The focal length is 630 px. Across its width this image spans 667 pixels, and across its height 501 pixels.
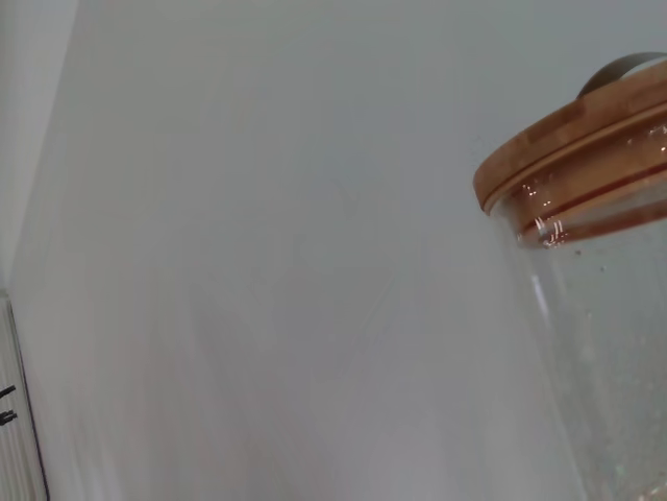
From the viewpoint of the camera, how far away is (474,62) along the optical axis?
42.3cm

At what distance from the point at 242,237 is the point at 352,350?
0.255 metres

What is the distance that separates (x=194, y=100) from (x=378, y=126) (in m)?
0.446

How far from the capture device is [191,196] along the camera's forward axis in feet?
3.117

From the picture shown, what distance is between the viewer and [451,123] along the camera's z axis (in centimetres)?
45.9

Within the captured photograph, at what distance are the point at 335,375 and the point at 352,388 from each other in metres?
0.033

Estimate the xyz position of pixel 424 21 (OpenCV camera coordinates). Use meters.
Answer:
(0.061, -0.168, 0.462)

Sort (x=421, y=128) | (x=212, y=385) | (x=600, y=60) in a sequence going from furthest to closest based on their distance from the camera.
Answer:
(x=212, y=385)
(x=421, y=128)
(x=600, y=60)

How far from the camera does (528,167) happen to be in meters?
0.241

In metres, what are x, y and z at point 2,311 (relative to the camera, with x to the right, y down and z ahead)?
(-1.905, 0.335, 3.594)

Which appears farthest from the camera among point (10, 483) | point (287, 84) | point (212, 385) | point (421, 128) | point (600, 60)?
point (10, 483)

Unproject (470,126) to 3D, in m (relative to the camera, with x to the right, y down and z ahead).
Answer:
(0.091, -0.088, 0.443)

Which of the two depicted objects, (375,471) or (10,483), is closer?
(375,471)

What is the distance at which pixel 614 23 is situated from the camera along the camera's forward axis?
0.328m

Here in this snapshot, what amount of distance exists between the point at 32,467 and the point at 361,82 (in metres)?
3.568

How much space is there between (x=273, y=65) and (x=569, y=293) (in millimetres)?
475

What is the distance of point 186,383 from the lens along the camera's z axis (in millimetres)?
1086

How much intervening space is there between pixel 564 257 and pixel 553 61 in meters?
0.119

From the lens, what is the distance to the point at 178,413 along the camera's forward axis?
1.136 meters

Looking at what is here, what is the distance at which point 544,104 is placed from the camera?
38.0cm

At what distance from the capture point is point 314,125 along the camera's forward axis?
640mm

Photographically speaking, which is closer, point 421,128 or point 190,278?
point 421,128

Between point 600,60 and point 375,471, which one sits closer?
point 600,60
